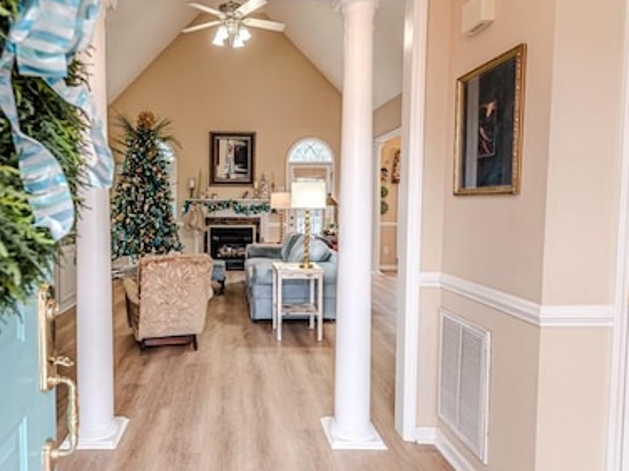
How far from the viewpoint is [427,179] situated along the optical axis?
9.26ft

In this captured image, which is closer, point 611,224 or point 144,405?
point 611,224

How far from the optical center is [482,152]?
8.01 feet

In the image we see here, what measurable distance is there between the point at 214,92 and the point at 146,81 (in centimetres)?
129

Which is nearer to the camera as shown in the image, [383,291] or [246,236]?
[383,291]

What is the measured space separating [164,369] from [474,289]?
2.45m

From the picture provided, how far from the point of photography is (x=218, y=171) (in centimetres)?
892

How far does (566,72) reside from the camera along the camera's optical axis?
6.48ft

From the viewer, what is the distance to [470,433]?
2501mm

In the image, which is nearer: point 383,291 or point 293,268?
point 293,268

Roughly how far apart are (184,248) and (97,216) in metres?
6.56

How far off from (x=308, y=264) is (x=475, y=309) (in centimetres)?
275

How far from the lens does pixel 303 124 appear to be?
30.1ft

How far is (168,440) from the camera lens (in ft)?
8.63

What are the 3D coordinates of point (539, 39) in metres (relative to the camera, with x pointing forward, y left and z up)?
(2.04, -0.84, 0.76)

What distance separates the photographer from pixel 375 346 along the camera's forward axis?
4633mm

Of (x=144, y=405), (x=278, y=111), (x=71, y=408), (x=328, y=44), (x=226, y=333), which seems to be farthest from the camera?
(x=278, y=111)

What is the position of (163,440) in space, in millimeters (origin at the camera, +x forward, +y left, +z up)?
(2624, 862, -1160)

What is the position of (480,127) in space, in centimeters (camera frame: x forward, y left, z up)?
(245, -76, 51)

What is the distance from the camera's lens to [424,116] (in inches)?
110

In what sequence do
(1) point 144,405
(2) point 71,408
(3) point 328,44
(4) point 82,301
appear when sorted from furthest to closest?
(3) point 328,44, (1) point 144,405, (4) point 82,301, (2) point 71,408

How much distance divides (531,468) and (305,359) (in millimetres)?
2329

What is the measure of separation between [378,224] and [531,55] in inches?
289
